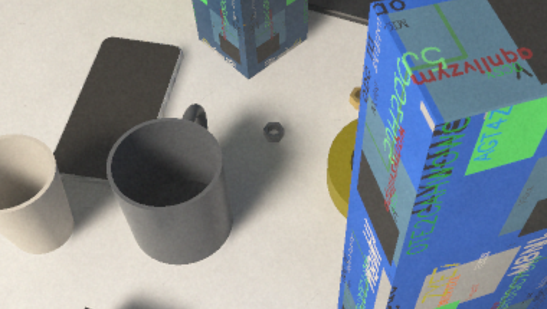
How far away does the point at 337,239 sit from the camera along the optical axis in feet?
1.787

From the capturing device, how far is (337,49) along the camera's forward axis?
26.26 inches

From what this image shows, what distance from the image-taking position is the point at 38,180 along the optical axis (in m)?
0.549

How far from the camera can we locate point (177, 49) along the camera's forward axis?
66.0 cm

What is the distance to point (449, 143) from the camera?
229 millimetres

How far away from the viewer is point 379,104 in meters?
0.270

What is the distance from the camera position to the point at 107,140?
60.1 centimetres

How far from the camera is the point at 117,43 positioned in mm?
666
